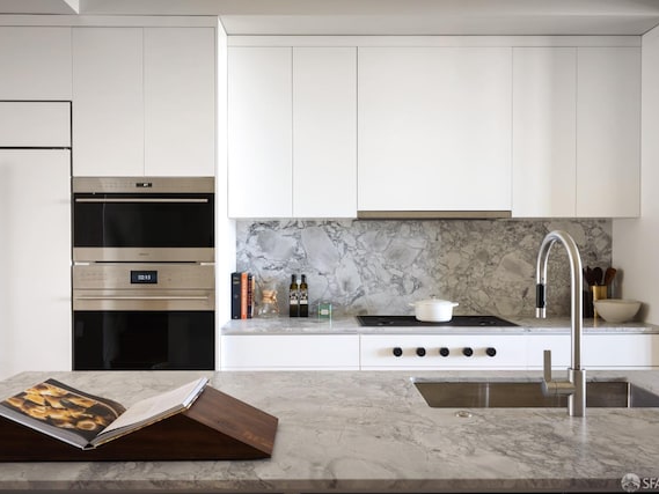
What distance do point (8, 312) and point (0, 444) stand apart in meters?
2.10

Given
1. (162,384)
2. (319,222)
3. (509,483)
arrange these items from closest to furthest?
(509,483) < (162,384) < (319,222)

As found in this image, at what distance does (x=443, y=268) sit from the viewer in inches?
145

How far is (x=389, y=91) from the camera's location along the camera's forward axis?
330cm

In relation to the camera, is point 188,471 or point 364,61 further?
point 364,61

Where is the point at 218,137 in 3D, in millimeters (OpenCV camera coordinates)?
(-576, -570, 3048)

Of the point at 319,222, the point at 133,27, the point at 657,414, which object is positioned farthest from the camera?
the point at 319,222

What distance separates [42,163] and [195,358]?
4.11ft

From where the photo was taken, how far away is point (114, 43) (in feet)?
9.86

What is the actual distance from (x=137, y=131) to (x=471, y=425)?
2.36m

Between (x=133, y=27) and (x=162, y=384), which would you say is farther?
(x=133, y=27)

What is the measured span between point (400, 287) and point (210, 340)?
1280 millimetres

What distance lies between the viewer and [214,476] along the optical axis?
106cm

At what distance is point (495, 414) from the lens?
142 centimetres

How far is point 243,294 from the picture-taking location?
3.40m

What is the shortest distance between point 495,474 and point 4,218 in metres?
2.77

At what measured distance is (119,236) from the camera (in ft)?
9.82

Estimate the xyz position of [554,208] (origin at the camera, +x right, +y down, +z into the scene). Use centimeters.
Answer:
(127, -22, 332)

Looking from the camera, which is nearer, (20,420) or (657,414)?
(20,420)

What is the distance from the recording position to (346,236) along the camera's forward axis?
3.70m

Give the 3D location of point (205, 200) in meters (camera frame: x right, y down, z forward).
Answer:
(-0.64, -0.24, 3.02)

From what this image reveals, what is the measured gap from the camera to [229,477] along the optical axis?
1.06m

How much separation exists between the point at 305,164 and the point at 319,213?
0.28m
